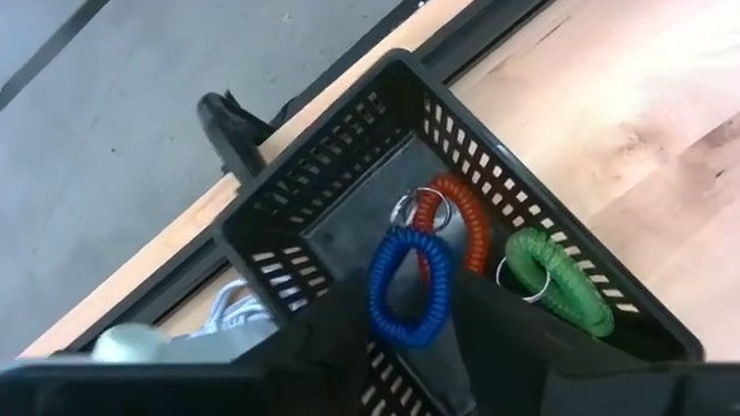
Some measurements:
The z-distance from the camera to pixel (61, 299) is 131.5 cm.
Pixel (19, 293) and pixel (314, 204) differ in depth, and the closer of them is pixel (314, 204).
Of pixel (370, 212) and pixel (286, 33), the lower depth value goes to pixel (370, 212).
In terms of distance to the camera, between pixel (196, 229) and pixel (56, 159) the larger belongs to pixel (56, 159).
Measured point to point, pixel (19, 293) and pixel (370, 212) are 170.9 cm apart.
The real-world distance between pixel (56, 159) and pixel (286, 33) is approximately 94.5 cm.
